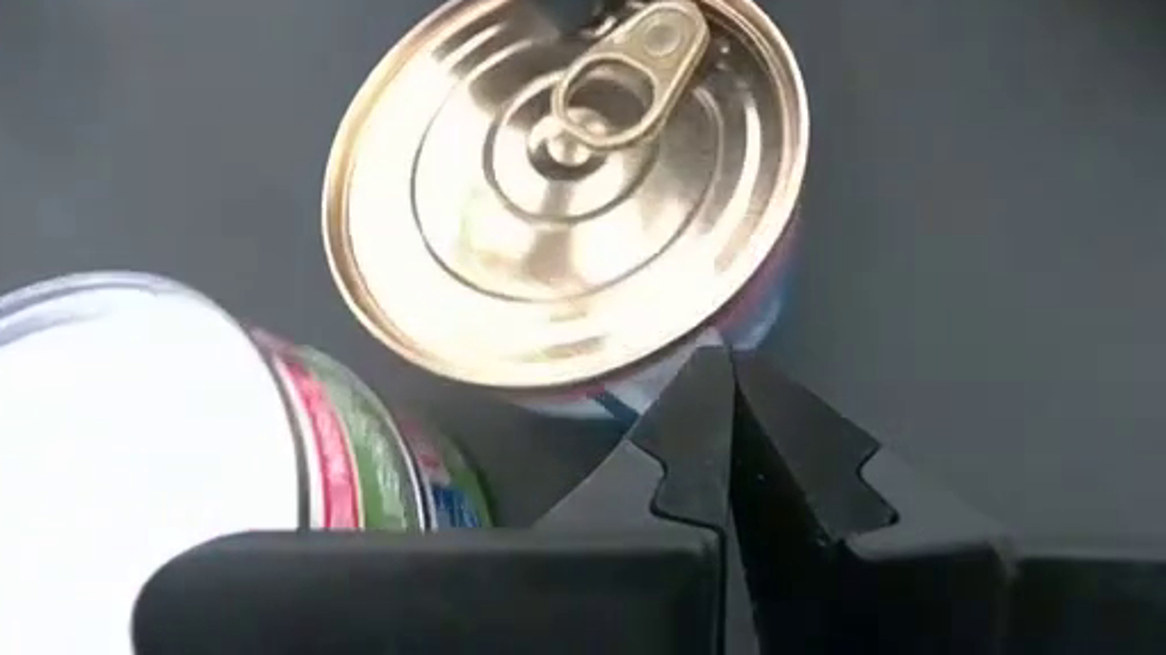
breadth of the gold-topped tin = 0.084 m.
